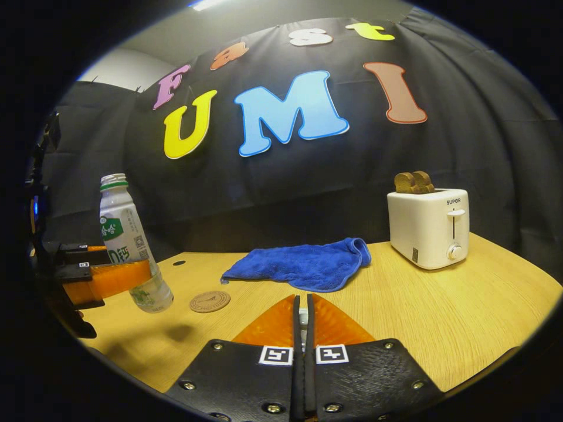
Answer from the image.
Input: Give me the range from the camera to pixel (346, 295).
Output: It's roughly 26.5 cm from the lens.
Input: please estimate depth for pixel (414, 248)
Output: 28.5 cm, roughly.
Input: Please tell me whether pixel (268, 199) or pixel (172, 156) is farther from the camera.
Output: My answer is pixel (172, 156).
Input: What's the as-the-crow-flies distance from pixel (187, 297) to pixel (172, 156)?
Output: Around 65.9 cm.
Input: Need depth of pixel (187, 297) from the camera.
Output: About 34.2 cm from the camera.
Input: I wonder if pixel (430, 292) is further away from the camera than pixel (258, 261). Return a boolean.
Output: False
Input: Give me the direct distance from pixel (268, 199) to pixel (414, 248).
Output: Just about 43.4 cm.
